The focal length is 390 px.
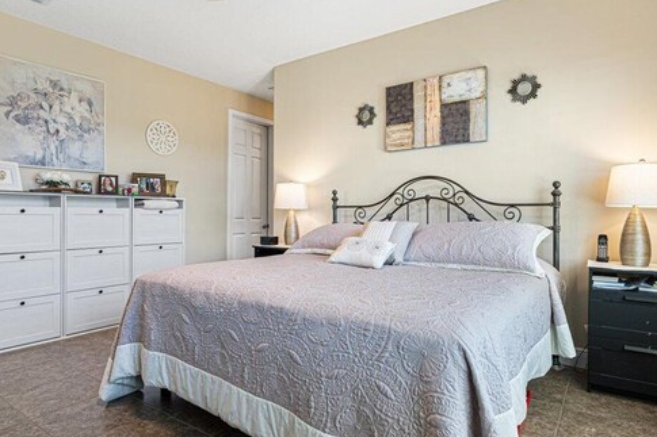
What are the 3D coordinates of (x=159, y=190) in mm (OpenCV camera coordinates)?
(-1761, -292, 4045)

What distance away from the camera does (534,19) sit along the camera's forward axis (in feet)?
9.37

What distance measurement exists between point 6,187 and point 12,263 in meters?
0.59

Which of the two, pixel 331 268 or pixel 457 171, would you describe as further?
pixel 457 171

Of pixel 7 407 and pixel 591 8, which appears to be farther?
pixel 591 8

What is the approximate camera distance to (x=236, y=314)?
161 cm

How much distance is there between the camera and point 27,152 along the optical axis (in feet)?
10.7

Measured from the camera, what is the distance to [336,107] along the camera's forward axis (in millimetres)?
3883

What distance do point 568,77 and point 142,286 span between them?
304 centimetres

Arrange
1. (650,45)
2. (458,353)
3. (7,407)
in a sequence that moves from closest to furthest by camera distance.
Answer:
(458,353) → (7,407) → (650,45)

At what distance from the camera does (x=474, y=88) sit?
306cm

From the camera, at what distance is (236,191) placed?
16.5ft

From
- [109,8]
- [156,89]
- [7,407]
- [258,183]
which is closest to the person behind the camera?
[7,407]

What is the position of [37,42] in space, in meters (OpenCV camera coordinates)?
(-2.48, -1.49, 3.33)

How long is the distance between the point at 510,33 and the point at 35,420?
12.6 feet

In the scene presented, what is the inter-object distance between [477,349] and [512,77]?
98.2 inches

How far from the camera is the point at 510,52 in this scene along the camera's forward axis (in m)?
2.95

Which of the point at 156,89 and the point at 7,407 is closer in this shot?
the point at 7,407

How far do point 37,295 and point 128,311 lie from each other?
1.59 meters

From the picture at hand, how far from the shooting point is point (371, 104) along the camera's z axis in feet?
12.0

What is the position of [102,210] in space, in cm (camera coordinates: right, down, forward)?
(-200, -7, 344)

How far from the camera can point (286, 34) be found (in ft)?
11.7

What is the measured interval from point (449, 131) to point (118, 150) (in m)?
3.14
